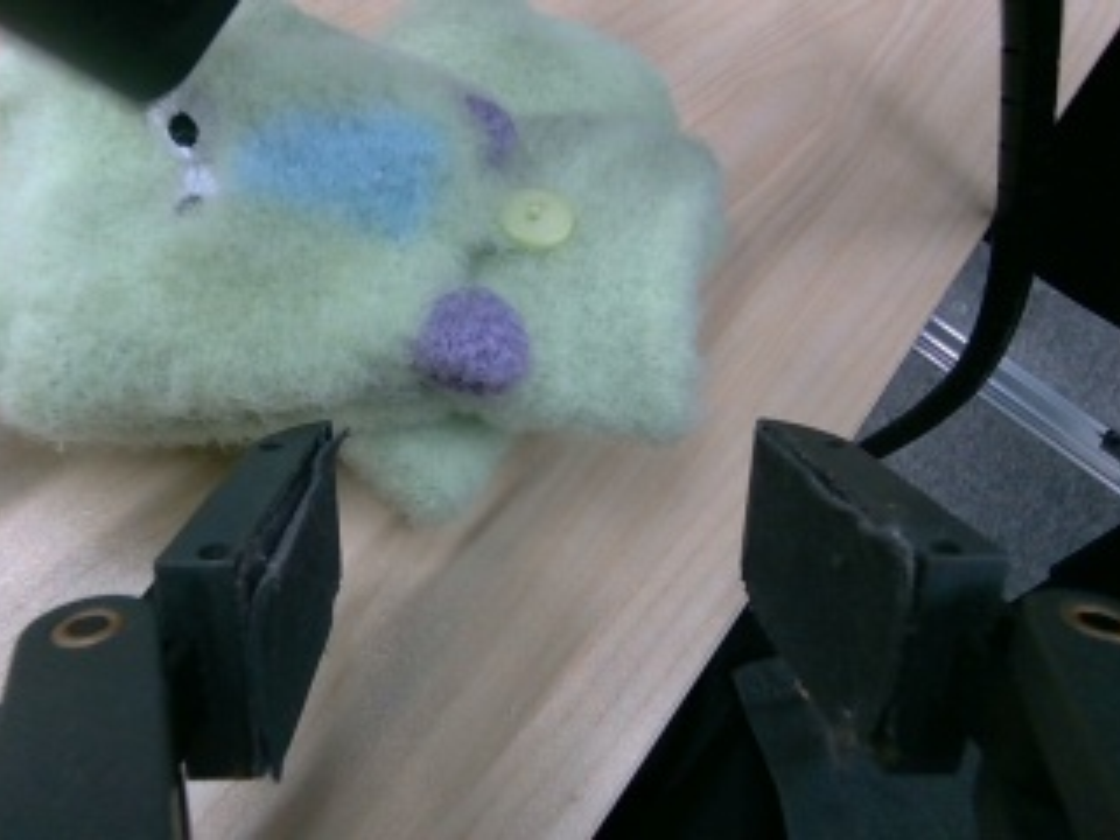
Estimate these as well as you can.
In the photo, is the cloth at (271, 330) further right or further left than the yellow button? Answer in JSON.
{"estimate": "left"}
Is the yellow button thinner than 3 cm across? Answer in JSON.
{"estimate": true}
